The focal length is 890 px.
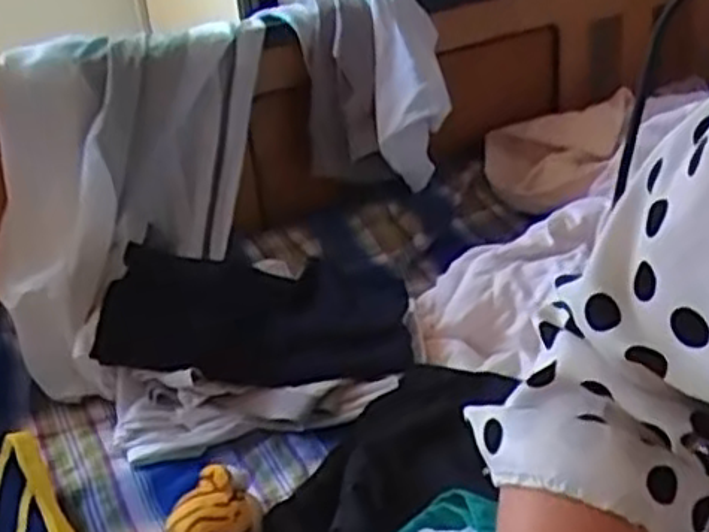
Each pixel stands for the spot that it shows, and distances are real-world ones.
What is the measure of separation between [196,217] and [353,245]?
0.18 meters

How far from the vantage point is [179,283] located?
0.79 meters

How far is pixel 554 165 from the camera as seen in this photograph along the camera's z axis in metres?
1.08

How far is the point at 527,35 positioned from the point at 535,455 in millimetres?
910

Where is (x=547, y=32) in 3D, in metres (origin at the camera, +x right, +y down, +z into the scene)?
(0.255, -0.310, 1.175)

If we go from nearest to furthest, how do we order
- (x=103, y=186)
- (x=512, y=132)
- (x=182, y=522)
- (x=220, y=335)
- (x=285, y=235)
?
(x=182, y=522) < (x=220, y=335) < (x=103, y=186) < (x=285, y=235) < (x=512, y=132)

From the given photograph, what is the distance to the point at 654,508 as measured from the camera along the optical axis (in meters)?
0.33

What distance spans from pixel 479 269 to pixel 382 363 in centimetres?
14.2

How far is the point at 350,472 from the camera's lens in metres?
0.62

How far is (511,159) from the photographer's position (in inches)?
42.79

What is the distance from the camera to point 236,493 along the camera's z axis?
2.019ft

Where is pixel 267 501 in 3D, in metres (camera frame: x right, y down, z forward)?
(-0.066, 0.179, 0.679)

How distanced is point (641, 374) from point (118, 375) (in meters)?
0.55

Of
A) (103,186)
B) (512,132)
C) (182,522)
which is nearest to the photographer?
(182,522)

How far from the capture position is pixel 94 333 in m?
0.76

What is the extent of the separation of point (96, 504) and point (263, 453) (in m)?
0.13

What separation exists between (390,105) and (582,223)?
23.9 cm

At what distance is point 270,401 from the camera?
0.74 metres

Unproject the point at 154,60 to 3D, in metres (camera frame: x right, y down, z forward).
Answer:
(-0.209, -0.214, 0.932)

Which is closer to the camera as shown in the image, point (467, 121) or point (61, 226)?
point (61, 226)

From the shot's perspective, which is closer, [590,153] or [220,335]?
[220,335]

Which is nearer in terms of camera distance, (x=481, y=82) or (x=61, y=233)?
(x=61, y=233)

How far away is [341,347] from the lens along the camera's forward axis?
30.01 inches
